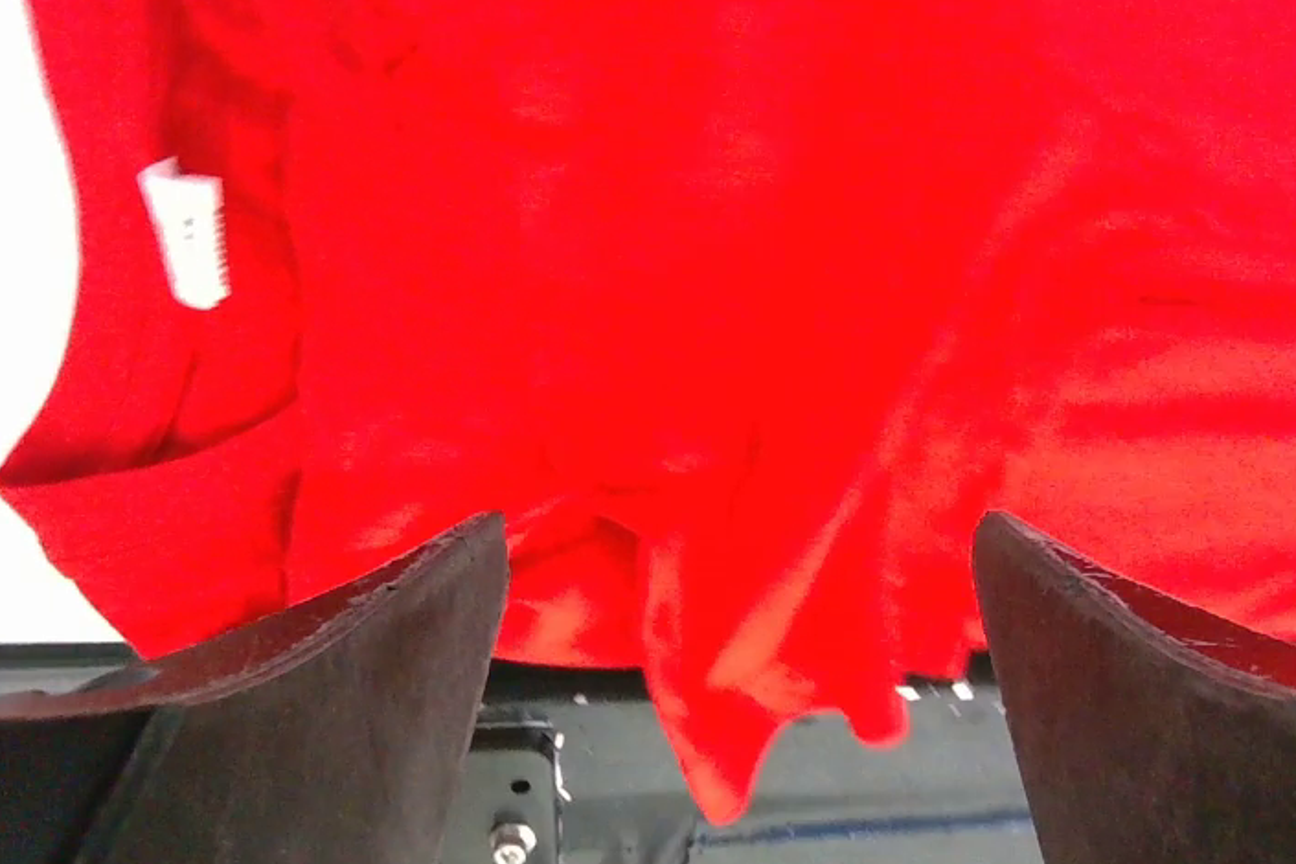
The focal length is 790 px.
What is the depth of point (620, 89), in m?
0.18
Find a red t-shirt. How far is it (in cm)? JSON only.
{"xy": [743, 284], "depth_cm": 20.0}
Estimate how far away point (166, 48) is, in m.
0.16
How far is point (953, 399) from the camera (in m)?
0.21
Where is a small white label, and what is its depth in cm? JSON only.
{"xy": [181, 195], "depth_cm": 16.1}
